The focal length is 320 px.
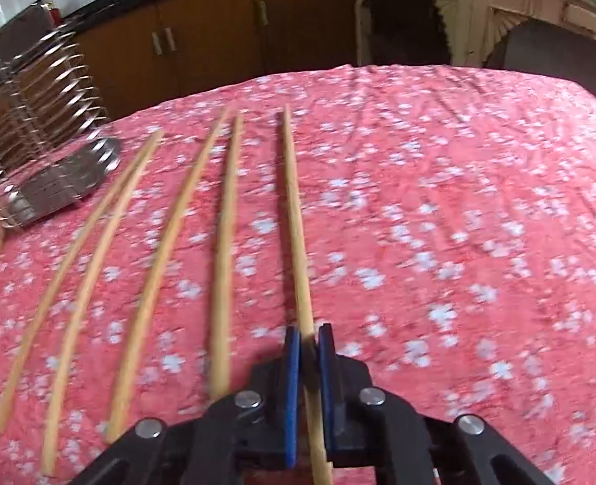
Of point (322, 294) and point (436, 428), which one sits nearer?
point (436, 428)

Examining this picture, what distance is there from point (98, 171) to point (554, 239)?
1.018 feet

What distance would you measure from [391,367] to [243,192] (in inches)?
4.99

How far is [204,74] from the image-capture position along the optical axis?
1.139 m

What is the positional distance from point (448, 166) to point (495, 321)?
10.8 cm

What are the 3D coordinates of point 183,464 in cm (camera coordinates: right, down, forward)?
(-2.9, 5.4, 6.1)

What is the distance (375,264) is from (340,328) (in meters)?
0.036

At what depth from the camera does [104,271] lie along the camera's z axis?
0.159m

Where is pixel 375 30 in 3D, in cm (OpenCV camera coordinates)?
(28.1, -80.0, 98.6)

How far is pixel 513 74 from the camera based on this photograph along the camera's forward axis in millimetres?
311

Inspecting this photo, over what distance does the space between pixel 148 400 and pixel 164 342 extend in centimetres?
2.8

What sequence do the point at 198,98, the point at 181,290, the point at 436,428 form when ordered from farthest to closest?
the point at 198,98 > the point at 181,290 > the point at 436,428

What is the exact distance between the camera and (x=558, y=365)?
9.8 centimetres

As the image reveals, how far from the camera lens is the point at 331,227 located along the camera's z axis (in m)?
0.161

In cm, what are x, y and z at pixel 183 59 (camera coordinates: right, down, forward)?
(-45.4, -72.6, 106.2)

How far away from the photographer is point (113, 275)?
0.514 feet

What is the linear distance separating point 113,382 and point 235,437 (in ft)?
0.295

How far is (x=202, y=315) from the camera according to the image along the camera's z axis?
136 mm

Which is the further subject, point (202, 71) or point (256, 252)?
point (202, 71)

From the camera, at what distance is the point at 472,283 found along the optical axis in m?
0.131

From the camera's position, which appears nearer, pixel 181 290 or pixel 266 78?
pixel 181 290

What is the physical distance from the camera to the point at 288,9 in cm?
99.0

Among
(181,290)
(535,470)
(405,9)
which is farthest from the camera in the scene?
(405,9)
